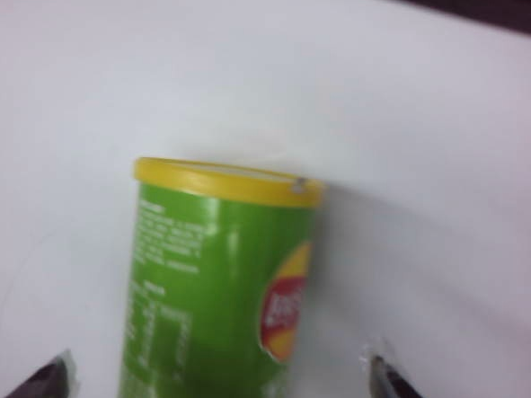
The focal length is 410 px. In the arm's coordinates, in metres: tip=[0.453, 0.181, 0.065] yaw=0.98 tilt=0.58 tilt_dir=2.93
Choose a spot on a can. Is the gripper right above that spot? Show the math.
Can: at (212, 298)
Where the gripper would land: (244, 326)
Offset right in the picture ≈ -0.009 m
Offset up in the picture ≈ 0.008 m
Picture right, in the arm's axes = (cos(yaw), sin(yaw)) = (cos(0.98), sin(0.98)) = (0.557, 0.830)
Picture up, in the arm's axes = (-sin(yaw), cos(yaw)) = (-0.830, 0.557)
Move = offset right * picture right + offset up * picture up = -0.009 * (0.557, 0.830) + 0.008 * (-0.830, 0.557) = (-0.012, -0.003) m
Target = tip + move = (0.453, 0.181) + (-0.012, -0.003) = (0.441, 0.178) m
Distance to move = sqrt((-0.012)^2 + (-0.003)^2) = 0.012 m
Lined up (within 0.02 m)? 0.012 < 0.02, so yes
